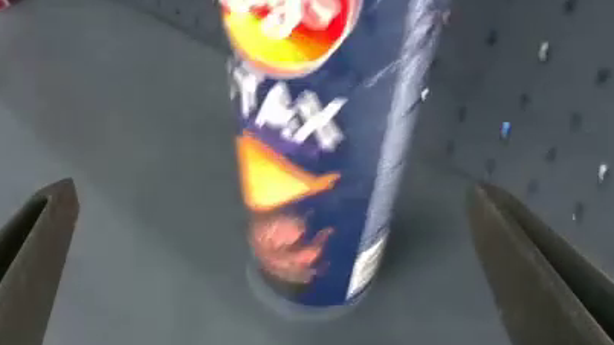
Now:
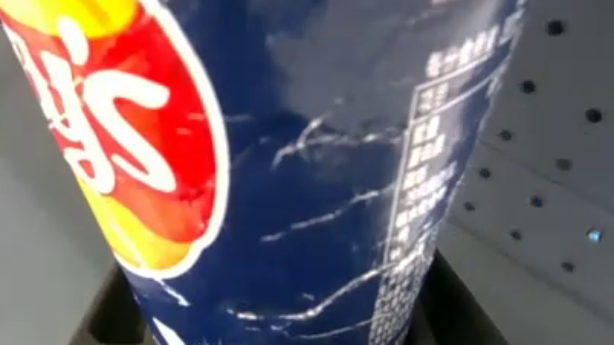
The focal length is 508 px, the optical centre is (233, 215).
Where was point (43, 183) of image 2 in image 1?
[54, 136]
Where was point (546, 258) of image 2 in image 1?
[473, 162]
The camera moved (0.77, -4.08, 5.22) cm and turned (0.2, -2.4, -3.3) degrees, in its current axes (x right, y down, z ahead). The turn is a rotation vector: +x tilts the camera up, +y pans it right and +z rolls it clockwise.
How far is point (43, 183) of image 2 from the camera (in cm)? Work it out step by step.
Same point in image 1: (54, 136)
Lens distortion: small
Without the rotation = (54, 136) rotated by (-0.2, 2.4, 3.3) degrees = (82, 129)
Shift in y = 129 - 183 = -54 px
Pixels from centre = 129 - 215 = -86 px
Depth = (focal length · move down - pixels from centre · move ahead) / shift = (508 · (-4.08) - (-86) · 5.22) / (-54) = (-2072.64 - (-448.92)) / (-54) = -1623.72 / (-54) = 30.1 cm
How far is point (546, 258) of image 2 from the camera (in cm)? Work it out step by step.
Same point in image 1: (473, 162)
Lens distortion: small
Without the rotation = (473, 162) rotated by (-0.2, 2.4, 3.3) degrees = (502, 177)
Shift in y = 177 - 258 = -81 px
Pixels from centre = 177 - 215 = -38 px
Depth = (focal length · move down - pixels from centre · move ahead) / shift = (508 · (-4.08) - (-38) · 5.22) / (-81) = (-2072.64 - (-198.36)) / (-81) = -1874.28 / (-81) = 23.1 cm
